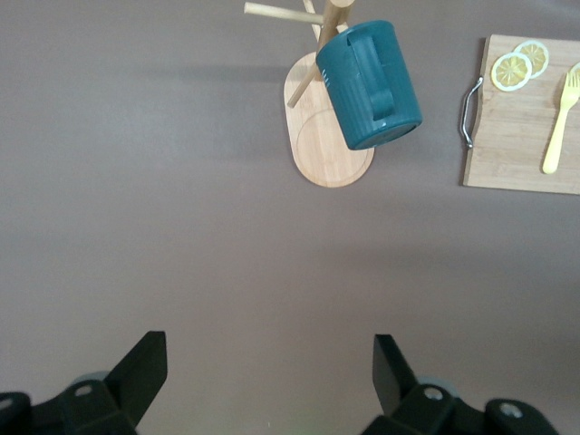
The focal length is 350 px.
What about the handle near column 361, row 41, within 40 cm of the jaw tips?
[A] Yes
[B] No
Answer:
A
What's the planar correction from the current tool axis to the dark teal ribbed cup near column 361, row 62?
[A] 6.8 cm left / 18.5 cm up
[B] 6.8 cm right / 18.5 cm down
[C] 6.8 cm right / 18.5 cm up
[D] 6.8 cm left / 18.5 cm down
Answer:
C
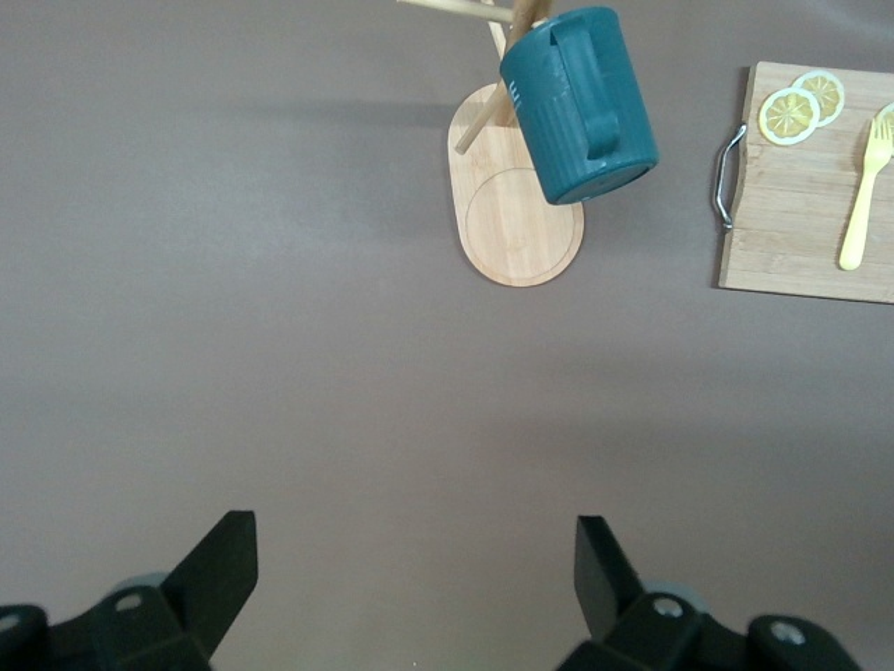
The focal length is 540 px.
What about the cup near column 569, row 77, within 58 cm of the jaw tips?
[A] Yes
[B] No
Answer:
A
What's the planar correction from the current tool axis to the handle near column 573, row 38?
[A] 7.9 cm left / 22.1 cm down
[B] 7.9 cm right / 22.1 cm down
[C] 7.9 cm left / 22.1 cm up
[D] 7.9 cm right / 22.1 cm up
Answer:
D
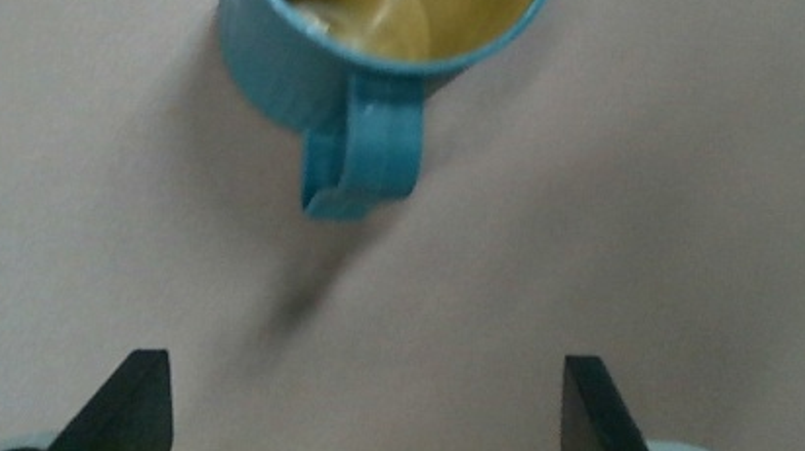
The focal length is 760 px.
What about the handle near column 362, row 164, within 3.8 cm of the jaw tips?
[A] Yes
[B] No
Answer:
B
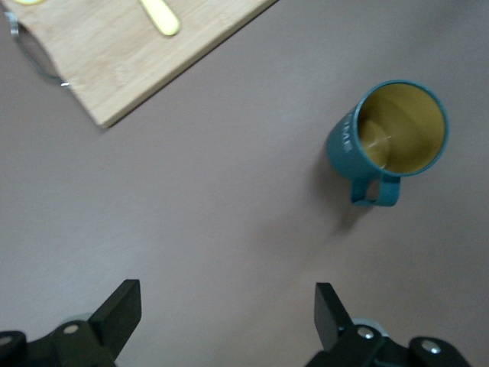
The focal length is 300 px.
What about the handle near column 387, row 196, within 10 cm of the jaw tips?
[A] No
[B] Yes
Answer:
A
